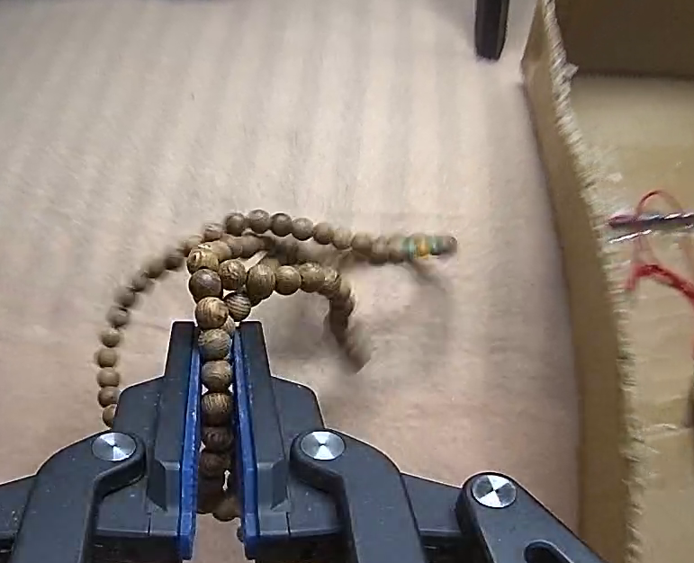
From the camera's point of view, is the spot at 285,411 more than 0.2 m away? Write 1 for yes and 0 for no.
0

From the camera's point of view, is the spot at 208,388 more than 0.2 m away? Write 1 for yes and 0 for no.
0

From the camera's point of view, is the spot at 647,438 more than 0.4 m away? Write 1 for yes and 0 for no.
0

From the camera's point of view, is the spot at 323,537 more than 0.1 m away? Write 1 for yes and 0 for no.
0

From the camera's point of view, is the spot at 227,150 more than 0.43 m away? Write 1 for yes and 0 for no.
0

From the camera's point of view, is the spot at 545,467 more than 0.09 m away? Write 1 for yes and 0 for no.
1

